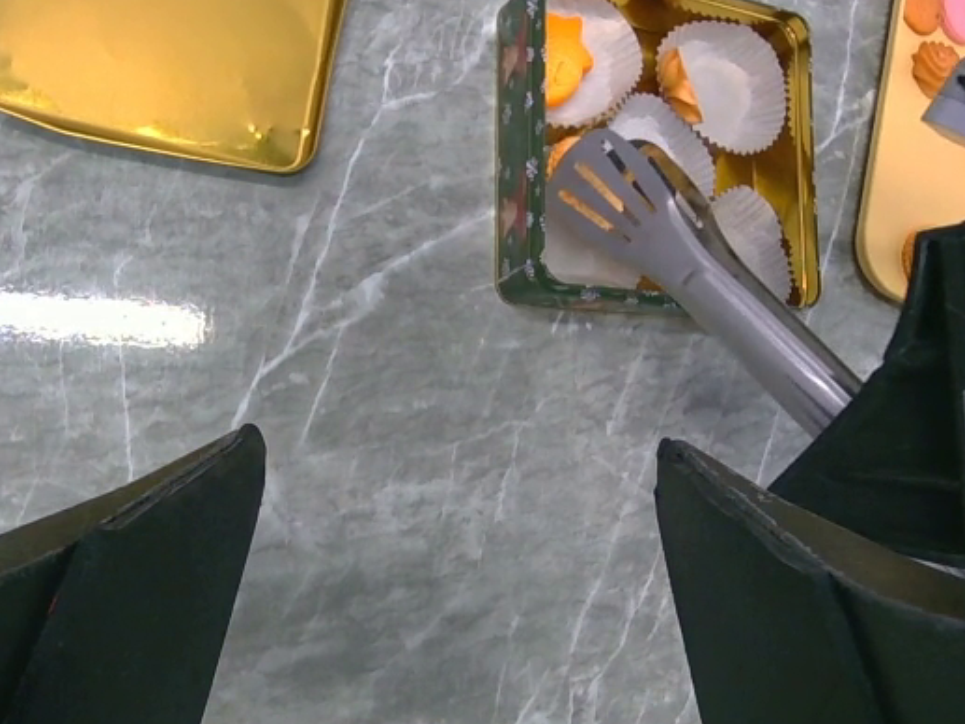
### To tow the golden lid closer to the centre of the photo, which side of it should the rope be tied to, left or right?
right

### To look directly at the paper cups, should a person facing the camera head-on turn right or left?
left

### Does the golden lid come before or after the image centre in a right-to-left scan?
after

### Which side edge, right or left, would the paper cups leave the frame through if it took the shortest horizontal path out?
right

